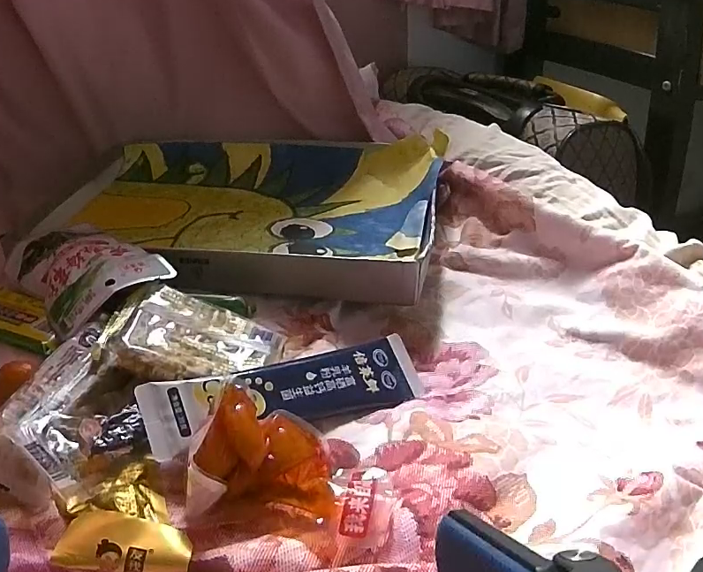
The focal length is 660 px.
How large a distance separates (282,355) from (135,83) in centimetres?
40.8

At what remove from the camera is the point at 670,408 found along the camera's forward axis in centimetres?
40.6

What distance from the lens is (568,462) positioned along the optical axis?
35.5 centimetres

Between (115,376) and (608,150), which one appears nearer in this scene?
(115,376)

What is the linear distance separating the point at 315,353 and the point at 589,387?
7.39 inches

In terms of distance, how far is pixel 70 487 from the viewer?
30.6cm

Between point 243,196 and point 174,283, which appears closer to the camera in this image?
point 174,283

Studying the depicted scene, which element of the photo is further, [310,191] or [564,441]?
[310,191]

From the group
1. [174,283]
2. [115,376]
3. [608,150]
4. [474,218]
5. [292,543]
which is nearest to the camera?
[292,543]

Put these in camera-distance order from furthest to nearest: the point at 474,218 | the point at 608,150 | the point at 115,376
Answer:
the point at 608,150 → the point at 474,218 → the point at 115,376

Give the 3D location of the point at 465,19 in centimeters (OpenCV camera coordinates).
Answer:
(18.6, -40.3, 94.3)

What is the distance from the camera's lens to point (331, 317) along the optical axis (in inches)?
18.74

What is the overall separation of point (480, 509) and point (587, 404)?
12.5 cm

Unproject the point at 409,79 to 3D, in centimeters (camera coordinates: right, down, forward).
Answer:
(8.9, -29.1, 90.3)

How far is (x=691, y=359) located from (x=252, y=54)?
1.640ft

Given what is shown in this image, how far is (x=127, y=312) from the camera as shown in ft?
1.325

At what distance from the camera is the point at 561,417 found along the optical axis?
39.4 cm

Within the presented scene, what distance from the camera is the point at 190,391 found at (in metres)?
0.345

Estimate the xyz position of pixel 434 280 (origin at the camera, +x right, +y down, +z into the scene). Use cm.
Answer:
(6.7, -0.5, 53.1)

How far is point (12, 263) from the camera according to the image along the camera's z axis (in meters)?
0.489

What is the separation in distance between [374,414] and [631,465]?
158mm

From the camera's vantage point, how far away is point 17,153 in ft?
2.139

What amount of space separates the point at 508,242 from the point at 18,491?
1.414ft
